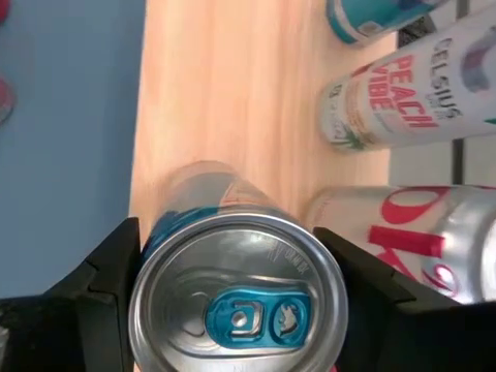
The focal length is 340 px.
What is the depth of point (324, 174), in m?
0.246
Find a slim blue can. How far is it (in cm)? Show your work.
Location: (231, 301)
Edges: (143, 267), (338, 267)
Apparent size = 338 - 143 = 195 px
True size ≈ 4.5 cm
Distance from the camera = focal length * true size / apparent size = 340 * 4.5 / 195 = 7.8 cm
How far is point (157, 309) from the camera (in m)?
0.076
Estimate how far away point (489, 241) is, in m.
0.126
